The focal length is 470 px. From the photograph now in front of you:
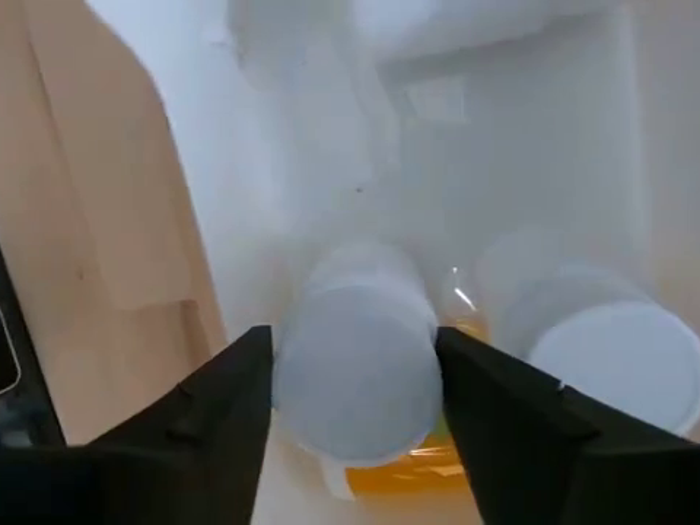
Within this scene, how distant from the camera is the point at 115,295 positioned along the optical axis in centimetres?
20.6

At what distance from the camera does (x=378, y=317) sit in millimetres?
98

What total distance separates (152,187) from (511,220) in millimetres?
141

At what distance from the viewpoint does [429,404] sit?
98 mm

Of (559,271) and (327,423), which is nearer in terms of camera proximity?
(327,423)

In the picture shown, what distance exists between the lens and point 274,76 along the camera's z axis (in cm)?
17.1

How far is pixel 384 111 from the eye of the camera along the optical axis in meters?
0.167

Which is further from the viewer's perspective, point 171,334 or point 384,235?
point 171,334

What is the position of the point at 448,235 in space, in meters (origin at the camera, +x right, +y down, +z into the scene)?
(0.035, -0.010, 0.173)

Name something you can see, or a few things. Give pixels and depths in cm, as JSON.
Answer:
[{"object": "bottle", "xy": [355, 371], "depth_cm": 9.8}]

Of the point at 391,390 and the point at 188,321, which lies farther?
the point at 188,321

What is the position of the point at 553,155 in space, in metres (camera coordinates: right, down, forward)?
(0.067, -0.036, 0.161)

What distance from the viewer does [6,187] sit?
0.670 ft

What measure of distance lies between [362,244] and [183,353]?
9.8 cm

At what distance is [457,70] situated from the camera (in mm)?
160

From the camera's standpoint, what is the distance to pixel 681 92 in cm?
15.3

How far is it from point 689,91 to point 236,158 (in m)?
0.150

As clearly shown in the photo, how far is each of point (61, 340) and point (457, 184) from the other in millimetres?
194
